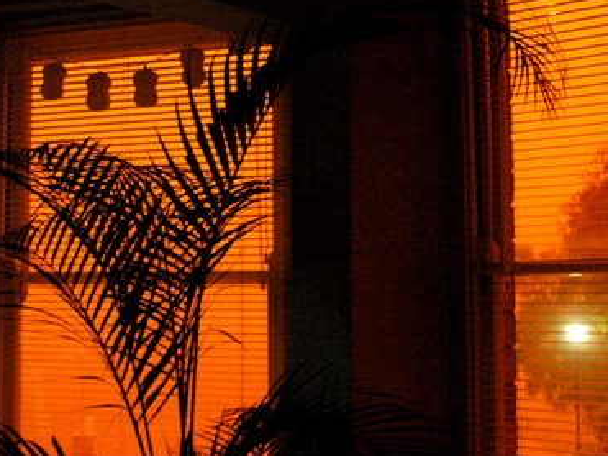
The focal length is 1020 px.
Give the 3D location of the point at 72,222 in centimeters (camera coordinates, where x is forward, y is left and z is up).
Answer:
(230, 52, 1)

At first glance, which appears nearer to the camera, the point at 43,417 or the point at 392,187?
the point at 392,187

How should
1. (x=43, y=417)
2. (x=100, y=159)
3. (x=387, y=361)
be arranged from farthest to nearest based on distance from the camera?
(x=43, y=417) > (x=387, y=361) > (x=100, y=159)

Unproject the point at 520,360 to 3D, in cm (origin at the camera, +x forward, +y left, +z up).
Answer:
(281, -59, -36)

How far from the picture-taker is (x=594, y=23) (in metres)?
2.78

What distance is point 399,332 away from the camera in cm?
279

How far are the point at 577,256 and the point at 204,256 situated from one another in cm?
105

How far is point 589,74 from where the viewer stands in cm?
275

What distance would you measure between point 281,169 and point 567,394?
1089 mm

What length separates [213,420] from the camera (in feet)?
10.5

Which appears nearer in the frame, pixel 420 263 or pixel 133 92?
pixel 420 263

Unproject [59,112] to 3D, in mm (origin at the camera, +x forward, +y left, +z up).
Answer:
(3470, 838, 396)

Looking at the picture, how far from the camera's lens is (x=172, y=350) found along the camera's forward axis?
2.25 meters

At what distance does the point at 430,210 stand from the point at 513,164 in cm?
26

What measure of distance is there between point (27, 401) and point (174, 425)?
52 centimetres

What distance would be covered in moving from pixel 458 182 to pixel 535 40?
0.45m

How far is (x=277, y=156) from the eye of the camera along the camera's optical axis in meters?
3.21

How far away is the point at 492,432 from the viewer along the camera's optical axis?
2836mm

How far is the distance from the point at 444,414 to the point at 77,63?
1.71 m

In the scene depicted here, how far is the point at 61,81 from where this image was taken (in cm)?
324

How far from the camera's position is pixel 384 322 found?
2.75 m

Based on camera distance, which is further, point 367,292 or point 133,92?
point 133,92

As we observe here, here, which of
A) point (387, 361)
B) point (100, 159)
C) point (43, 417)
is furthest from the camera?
point (43, 417)
